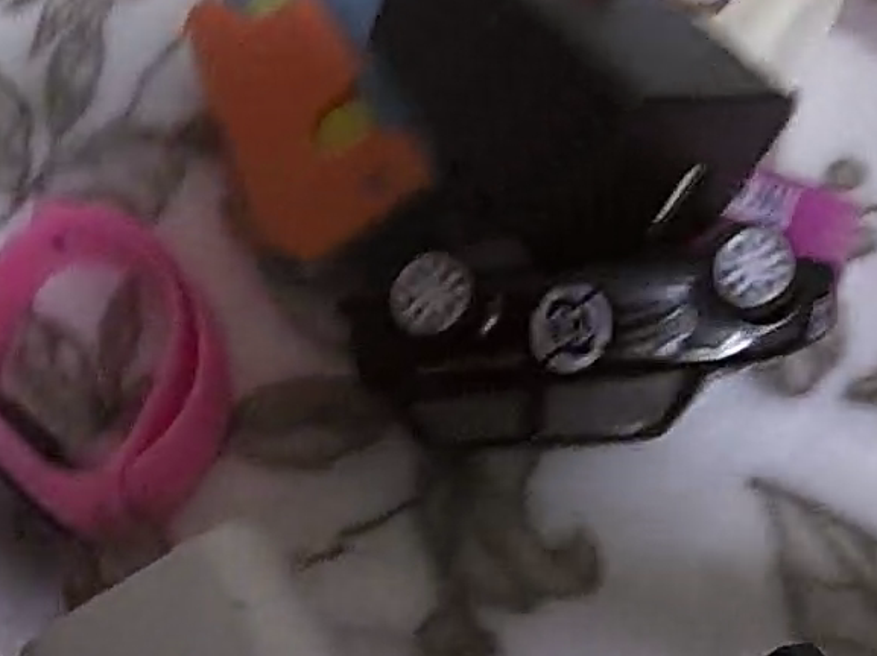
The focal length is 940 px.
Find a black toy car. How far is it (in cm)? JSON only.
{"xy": [482, 356], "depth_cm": 12.3}
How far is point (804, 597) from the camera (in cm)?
12.7
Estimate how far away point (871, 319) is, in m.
0.142
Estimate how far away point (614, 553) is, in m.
0.136
